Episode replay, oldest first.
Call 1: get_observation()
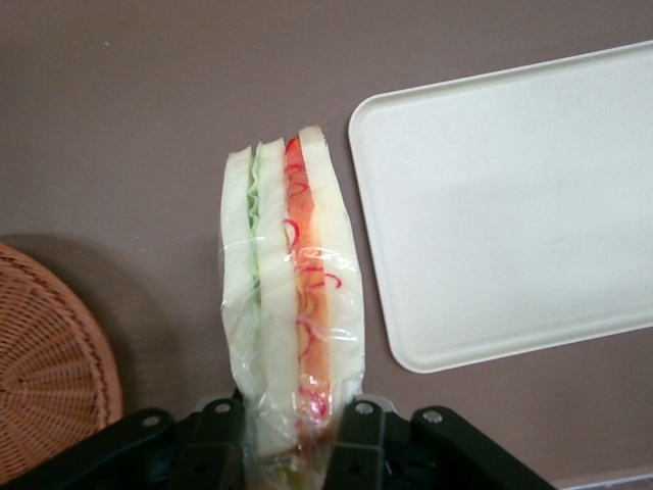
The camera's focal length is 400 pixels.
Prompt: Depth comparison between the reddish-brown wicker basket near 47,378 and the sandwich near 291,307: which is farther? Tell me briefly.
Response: The reddish-brown wicker basket lies farther out.

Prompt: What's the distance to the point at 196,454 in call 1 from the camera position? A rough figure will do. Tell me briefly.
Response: Around 9 cm.

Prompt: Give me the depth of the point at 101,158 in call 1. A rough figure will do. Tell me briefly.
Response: Roughly 37 cm from the viewpoint.

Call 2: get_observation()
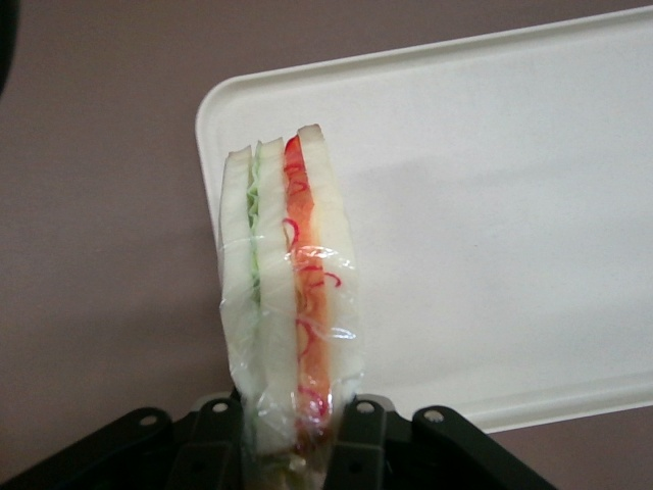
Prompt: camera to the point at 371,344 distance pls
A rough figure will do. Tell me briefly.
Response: Somewhere near 28 cm.

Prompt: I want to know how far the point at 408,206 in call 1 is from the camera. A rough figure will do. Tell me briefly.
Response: Its depth is about 38 cm.

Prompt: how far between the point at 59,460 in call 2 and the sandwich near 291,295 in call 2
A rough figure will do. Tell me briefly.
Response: About 7 cm.

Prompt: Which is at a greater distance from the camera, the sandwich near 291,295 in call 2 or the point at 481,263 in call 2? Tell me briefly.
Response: The point at 481,263 in call 2 is further away.

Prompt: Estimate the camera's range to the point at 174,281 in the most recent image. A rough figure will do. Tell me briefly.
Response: Estimated at 28 cm.

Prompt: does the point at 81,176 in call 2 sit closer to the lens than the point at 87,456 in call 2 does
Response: no

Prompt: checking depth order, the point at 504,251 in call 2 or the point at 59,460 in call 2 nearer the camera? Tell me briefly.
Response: That's the point at 59,460 in call 2.

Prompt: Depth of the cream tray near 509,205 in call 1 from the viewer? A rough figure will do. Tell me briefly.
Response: Depth: 38 cm.

